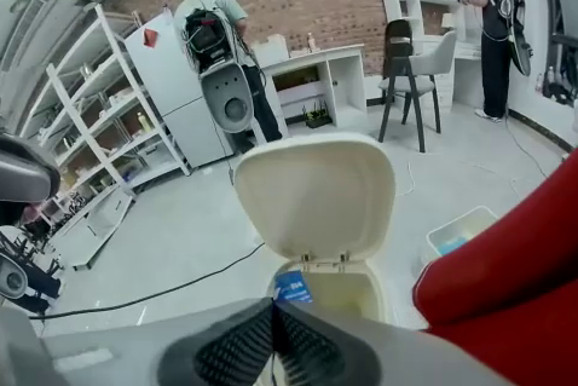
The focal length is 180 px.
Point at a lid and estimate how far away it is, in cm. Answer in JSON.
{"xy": [318, 196], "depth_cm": 20.7}
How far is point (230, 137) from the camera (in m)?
1.851
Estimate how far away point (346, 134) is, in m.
0.149
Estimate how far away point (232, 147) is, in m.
1.870
